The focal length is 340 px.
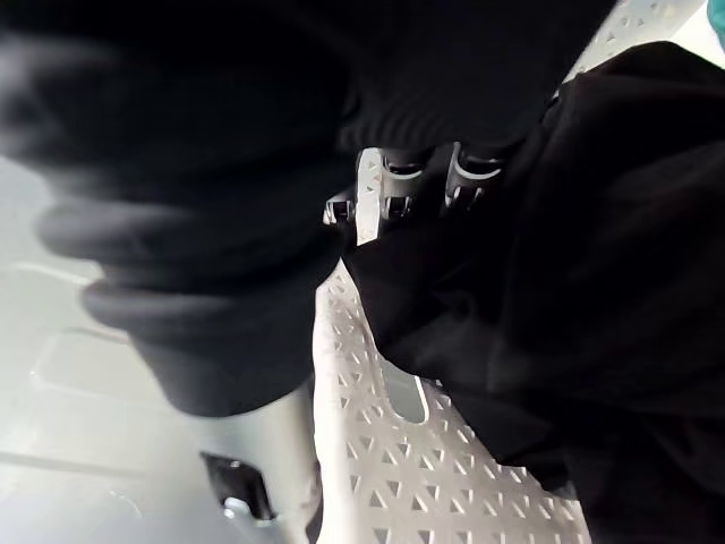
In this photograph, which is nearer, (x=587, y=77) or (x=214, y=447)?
(x=214, y=447)

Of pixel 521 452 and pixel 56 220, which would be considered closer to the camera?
pixel 56 220

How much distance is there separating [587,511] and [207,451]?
0.152 m

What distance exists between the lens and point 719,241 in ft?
0.309

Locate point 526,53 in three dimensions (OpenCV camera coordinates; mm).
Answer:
(26, -34, 51)

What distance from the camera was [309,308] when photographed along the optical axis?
6.8 cm

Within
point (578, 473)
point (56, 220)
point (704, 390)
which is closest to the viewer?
point (56, 220)

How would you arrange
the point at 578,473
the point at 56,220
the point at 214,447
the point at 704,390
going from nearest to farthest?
the point at 56,220
the point at 214,447
the point at 704,390
the point at 578,473

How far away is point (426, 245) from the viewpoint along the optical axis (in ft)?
0.459

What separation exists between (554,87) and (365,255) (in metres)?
0.092

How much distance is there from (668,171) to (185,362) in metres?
0.143

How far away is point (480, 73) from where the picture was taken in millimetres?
53

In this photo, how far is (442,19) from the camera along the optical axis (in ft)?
0.143

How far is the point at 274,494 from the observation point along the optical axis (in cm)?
8.3

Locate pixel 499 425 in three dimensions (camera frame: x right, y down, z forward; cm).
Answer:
(6.6, 6.4, 15.5)

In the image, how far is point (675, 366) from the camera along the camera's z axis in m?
0.108

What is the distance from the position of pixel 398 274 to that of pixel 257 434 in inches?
3.47

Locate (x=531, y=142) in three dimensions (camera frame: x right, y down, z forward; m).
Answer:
(0.059, -0.048, 0.114)

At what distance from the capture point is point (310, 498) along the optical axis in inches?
3.54

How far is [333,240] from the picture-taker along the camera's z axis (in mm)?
67

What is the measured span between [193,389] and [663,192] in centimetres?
13.9

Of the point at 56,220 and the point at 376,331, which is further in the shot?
the point at 376,331

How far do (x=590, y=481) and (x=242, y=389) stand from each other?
0.491 feet
